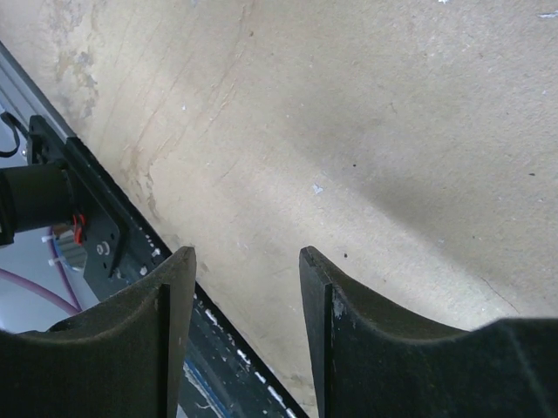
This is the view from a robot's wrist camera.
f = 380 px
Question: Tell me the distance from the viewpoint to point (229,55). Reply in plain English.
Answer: 0.225 metres or so.

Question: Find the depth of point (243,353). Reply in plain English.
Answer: 0.268 metres or so.

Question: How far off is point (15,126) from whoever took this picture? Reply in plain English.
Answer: Its depth is about 0.429 metres.

